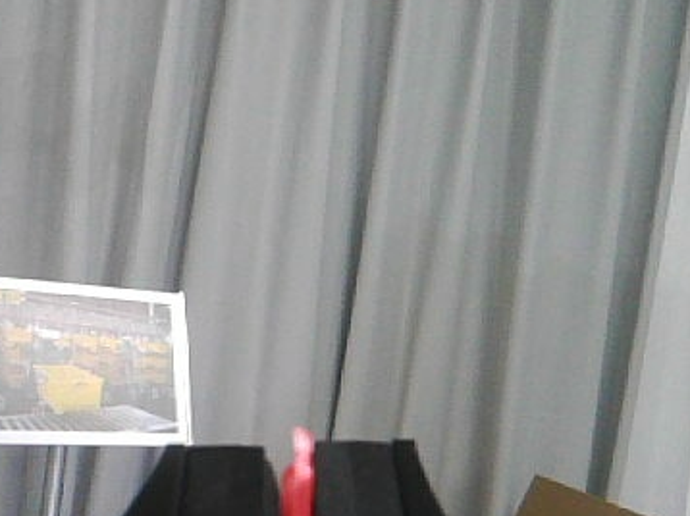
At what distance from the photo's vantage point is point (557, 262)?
6.096ft

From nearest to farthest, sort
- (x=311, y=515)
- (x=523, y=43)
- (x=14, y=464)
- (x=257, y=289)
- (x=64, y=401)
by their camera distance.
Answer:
(x=311, y=515) → (x=64, y=401) → (x=14, y=464) → (x=257, y=289) → (x=523, y=43)

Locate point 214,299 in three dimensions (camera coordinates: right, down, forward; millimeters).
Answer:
(-230, 74, 1672)

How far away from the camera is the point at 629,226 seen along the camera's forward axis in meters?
1.90

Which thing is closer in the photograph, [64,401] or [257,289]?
[64,401]

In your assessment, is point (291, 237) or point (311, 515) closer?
point (311, 515)

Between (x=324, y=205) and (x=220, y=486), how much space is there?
1.65 meters

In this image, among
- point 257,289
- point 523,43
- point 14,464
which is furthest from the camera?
point 523,43

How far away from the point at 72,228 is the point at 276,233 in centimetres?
38.9

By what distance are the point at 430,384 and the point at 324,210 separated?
403mm

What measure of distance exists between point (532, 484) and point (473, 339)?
291 millimetres

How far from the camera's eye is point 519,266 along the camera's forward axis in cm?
181.4

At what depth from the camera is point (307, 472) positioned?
0.09 m

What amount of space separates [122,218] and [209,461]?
4.987 ft

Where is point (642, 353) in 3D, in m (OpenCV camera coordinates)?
(0.575, 0.185, 1.886)

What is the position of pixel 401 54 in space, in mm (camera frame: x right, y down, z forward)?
(103, -371, 1747)

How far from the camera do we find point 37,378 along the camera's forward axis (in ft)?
3.50

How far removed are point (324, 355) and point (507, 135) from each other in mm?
552

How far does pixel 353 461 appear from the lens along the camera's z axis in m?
0.10

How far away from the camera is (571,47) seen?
1.85 meters

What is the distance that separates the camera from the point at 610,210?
187.0 centimetres

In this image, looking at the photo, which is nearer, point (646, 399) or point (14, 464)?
point (14, 464)

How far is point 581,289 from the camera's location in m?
1.86
